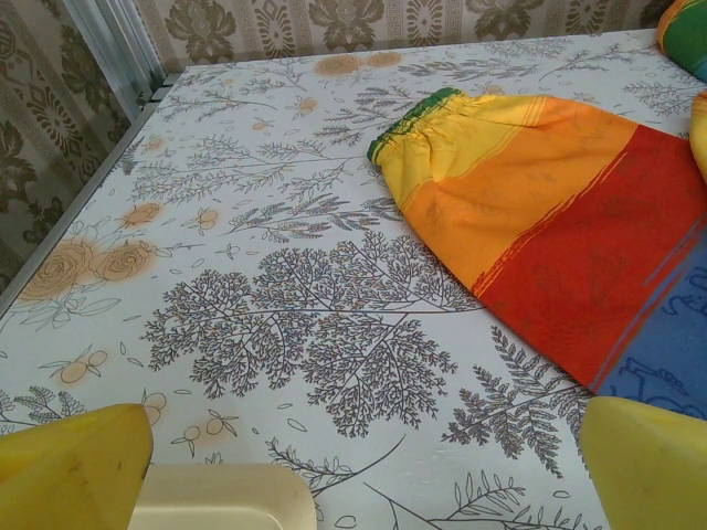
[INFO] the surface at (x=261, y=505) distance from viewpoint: 0.127 metres
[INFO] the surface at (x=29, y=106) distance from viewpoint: 0.328 metres
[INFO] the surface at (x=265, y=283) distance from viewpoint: 0.216 metres
